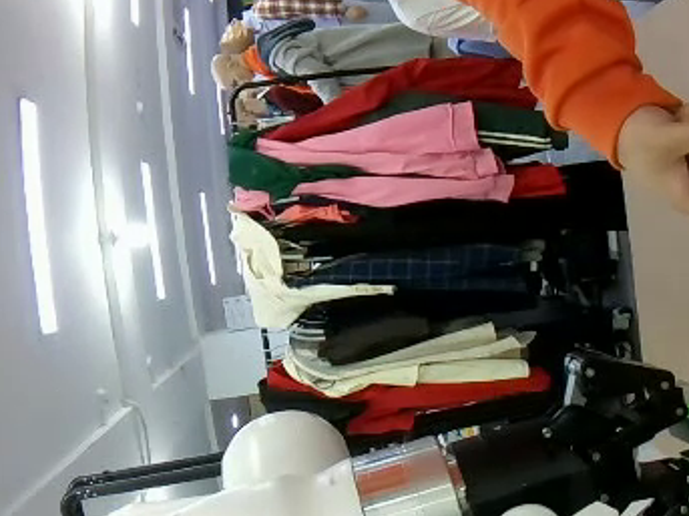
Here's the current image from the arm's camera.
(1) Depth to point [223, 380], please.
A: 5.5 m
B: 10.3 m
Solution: A
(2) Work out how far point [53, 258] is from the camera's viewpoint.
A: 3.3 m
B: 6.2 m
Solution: A
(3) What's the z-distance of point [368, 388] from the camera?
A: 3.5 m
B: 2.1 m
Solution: B
